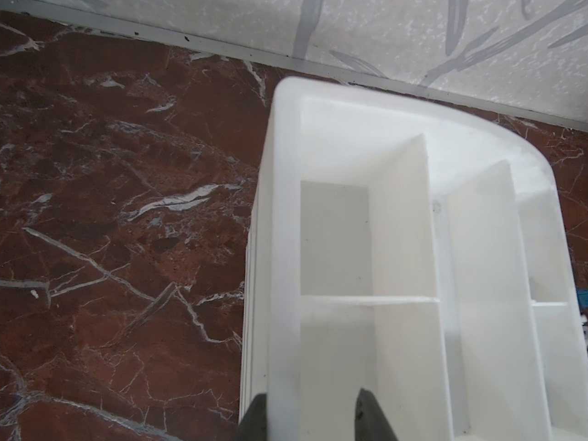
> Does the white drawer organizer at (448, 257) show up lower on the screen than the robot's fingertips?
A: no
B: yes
A
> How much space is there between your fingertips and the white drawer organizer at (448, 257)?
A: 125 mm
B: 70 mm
A
